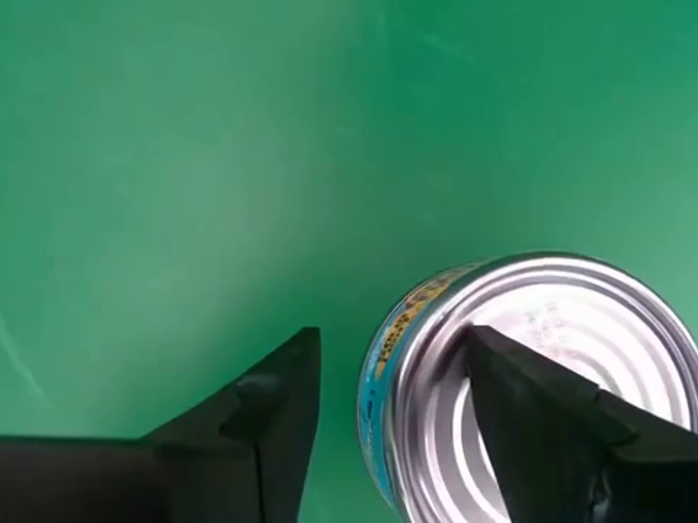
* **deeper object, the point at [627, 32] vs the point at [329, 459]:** the point at [627, 32]
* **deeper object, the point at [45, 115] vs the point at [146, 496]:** the point at [45, 115]
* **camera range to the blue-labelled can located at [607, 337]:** 109 mm
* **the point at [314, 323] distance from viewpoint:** 128 mm
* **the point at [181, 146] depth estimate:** 127 mm
